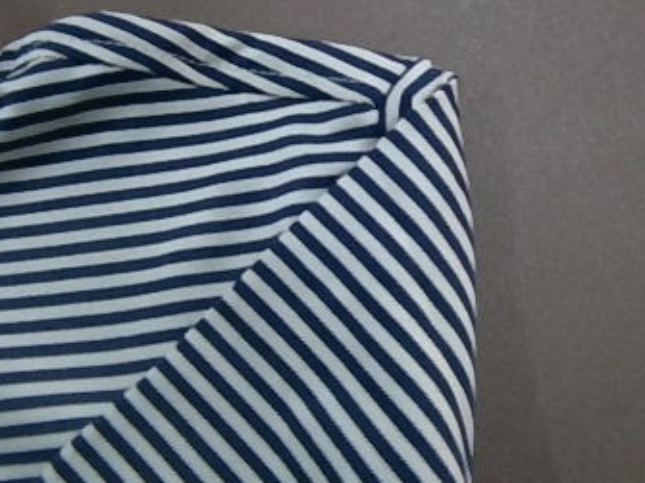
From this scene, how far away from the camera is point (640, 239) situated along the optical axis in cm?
20.9

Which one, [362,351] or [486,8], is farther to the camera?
[486,8]

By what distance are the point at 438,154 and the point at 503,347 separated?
0.047 m

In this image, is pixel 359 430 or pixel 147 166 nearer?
pixel 359 430

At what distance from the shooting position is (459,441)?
187 mm

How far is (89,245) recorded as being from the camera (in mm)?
220

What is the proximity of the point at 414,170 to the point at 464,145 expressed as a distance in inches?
0.88

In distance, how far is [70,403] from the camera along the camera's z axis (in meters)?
0.208

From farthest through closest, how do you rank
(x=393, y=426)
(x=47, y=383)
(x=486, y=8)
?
1. (x=486, y=8)
2. (x=47, y=383)
3. (x=393, y=426)

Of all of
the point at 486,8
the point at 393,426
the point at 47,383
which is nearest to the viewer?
the point at 393,426

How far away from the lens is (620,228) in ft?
0.690

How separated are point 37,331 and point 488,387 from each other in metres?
0.107

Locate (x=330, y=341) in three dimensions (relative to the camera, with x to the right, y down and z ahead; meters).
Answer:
(0.002, 0.022, 0.201)

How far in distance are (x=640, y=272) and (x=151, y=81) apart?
12.8 cm

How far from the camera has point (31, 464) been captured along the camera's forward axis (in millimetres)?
206

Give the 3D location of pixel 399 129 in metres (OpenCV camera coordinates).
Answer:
(0.018, -0.026, 0.208)

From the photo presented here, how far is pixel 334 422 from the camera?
19.4 cm

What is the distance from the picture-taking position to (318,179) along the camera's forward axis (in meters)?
0.214

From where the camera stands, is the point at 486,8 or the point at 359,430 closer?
the point at 359,430

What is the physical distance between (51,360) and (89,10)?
0.097 meters

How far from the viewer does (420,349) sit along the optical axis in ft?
0.633

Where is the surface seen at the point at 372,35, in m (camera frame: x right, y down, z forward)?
(0.013, -0.054, 0.232)
